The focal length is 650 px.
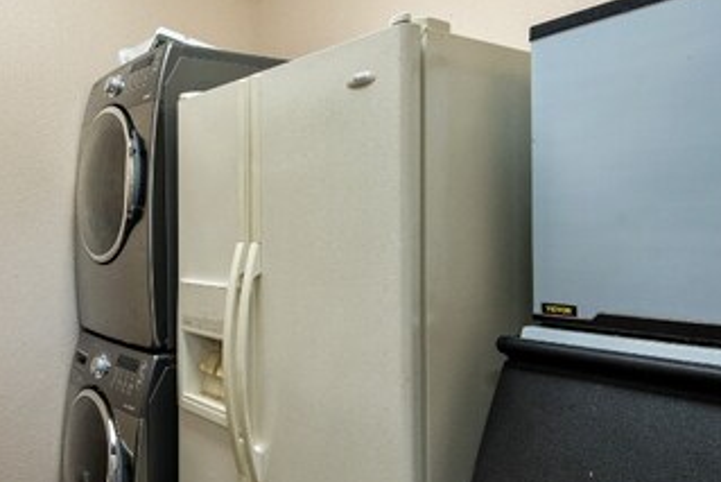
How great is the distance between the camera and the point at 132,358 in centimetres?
192

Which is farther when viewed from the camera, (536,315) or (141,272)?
(141,272)

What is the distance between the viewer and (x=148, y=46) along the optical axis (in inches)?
79.4

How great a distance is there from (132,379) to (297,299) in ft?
2.58

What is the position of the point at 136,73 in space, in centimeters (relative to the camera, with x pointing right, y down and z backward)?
(-71, -53, -197)

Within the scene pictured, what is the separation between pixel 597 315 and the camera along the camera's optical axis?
1.16 m

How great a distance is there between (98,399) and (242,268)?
871 millimetres

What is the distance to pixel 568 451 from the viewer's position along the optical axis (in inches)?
41.3

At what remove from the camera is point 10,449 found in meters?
2.18

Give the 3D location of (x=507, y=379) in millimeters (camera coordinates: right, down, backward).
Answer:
(241, 238, -1196)

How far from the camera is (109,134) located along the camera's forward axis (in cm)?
205

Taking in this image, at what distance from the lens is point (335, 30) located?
99.2 inches

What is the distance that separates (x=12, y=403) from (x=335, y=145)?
1682 millimetres

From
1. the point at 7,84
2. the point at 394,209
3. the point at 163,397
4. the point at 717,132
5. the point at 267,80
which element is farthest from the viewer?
the point at 7,84

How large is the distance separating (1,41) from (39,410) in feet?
4.47

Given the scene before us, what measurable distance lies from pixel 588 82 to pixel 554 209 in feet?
0.71

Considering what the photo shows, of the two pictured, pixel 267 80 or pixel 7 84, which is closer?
pixel 267 80

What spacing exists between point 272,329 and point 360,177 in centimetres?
43

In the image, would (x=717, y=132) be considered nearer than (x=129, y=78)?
Yes

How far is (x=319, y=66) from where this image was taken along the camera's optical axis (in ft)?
4.43

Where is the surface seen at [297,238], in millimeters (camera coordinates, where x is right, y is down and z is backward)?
(-144, -5, -1408)

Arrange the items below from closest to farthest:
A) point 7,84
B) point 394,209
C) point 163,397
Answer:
1. point 394,209
2. point 163,397
3. point 7,84

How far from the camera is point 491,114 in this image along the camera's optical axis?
1365 millimetres
